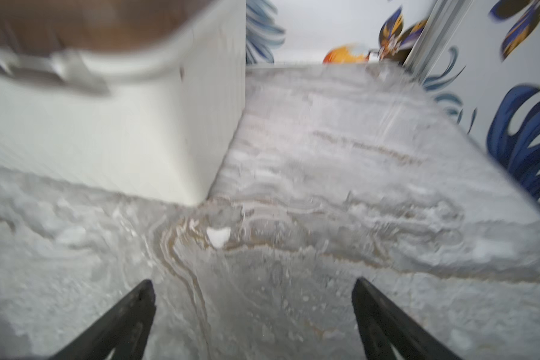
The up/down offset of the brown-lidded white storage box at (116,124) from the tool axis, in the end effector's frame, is 2.4 in up.
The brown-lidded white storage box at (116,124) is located 4.7 in from the end effector's fingertips.
